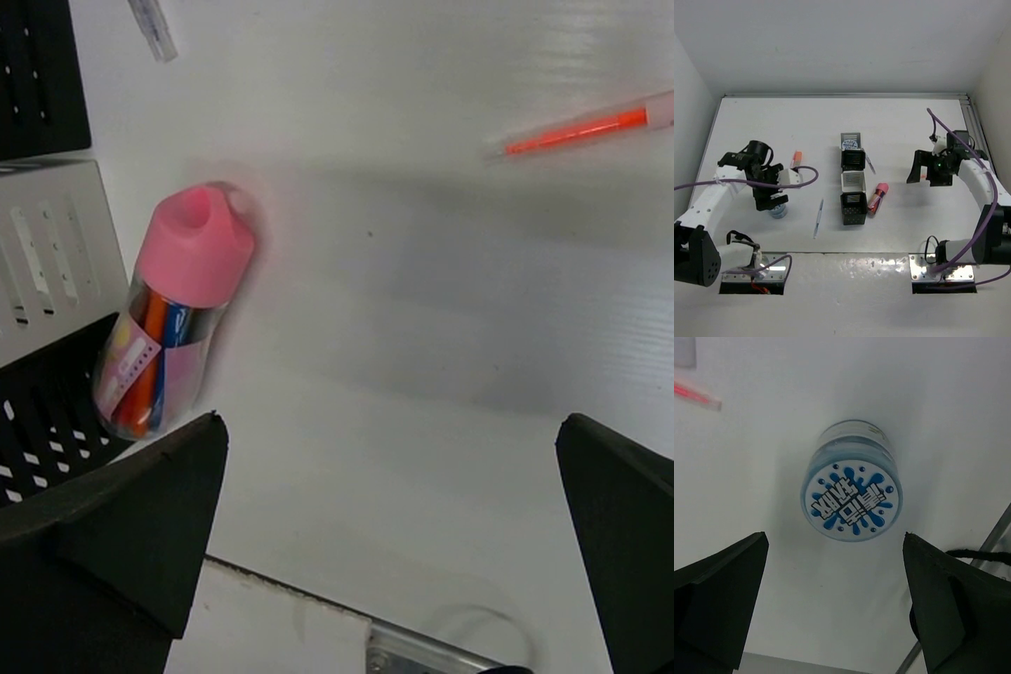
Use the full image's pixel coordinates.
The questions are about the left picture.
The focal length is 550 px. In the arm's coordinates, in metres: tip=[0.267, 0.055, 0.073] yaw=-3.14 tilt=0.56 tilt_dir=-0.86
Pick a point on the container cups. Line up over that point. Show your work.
Container cups: pixel (13, 281)
Where the gripper would land: (476, 308)
Offset right in the picture ≈ -0.184 m
Offset up in the picture ≈ 0.008 m
Picture right, in the arm's axes = (cos(yaw), sin(yaw)) = (cos(-3.14), sin(-3.14)) = (-1.000, -0.002)
Picture up, in the arm's axes = (-sin(yaw), cos(yaw)) = (0.002, -1.000)
Move = offset right · picture right + offset up · picture up = -0.184 · (-1.000, -0.002) + 0.008 · (0.002, -1.000) = (0.184, -0.008) m
Goal = tip + move = (0.267, 0.055) + (0.184, -0.008) = (0.451, 0.047) m
Distance to move = √(0.184² + (-0.008)²) = 0.184 m
Lined up to begin with (within 0.02 m)? 0.184 ≥ 0.02, so no
